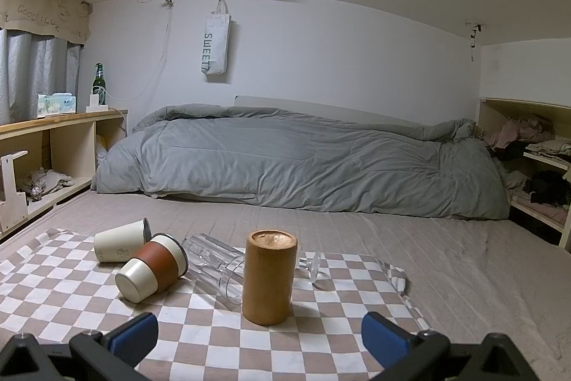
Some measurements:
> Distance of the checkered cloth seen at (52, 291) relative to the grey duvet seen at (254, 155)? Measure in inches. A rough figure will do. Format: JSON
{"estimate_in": 36}
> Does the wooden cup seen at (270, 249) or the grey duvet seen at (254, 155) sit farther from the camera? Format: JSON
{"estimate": "grey duvet"}
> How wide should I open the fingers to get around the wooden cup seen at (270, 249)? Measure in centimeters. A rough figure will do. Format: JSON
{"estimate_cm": 7}
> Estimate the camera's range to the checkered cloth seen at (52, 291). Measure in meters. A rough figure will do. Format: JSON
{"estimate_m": 0.44}
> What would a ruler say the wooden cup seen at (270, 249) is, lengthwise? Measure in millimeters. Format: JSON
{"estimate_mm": 136}
